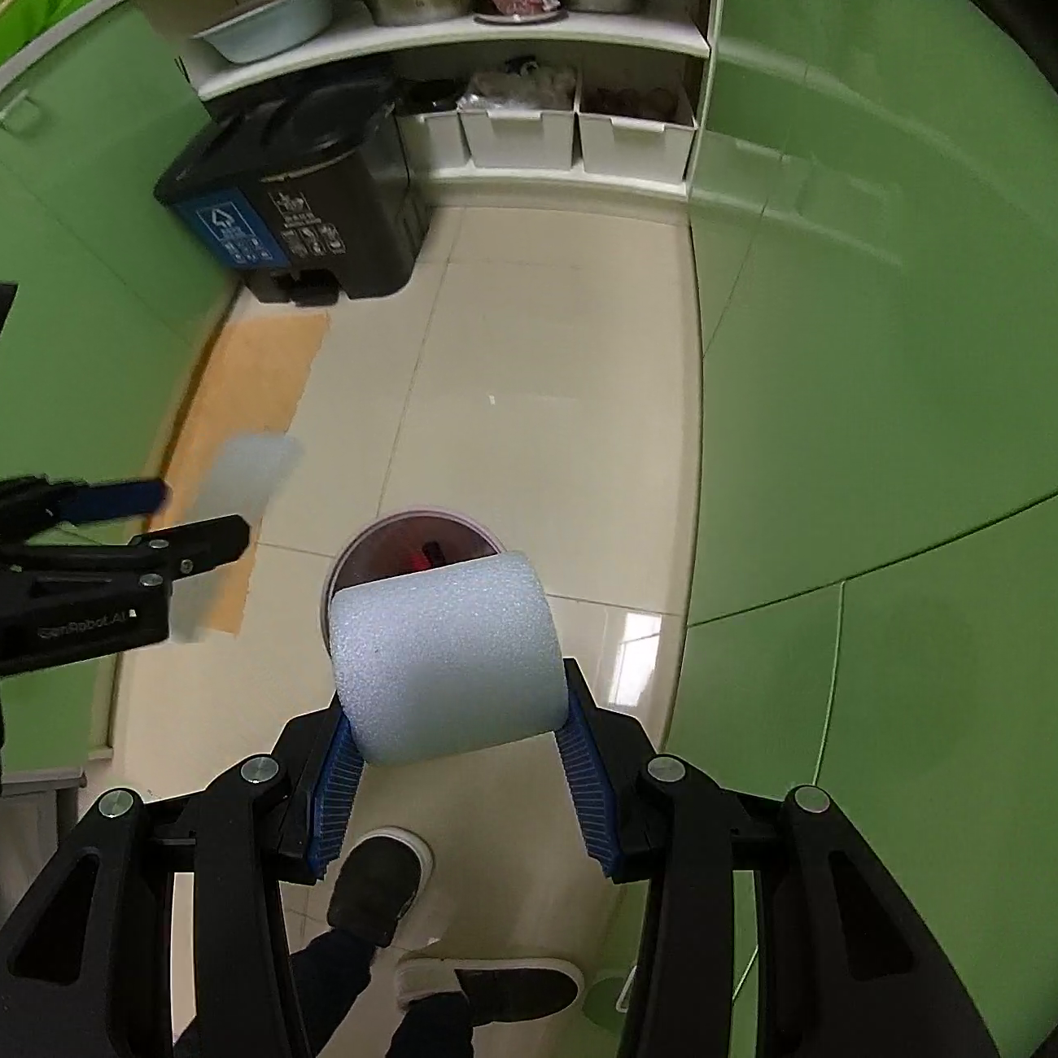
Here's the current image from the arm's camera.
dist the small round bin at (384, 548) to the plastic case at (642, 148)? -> approx 33.2 inches
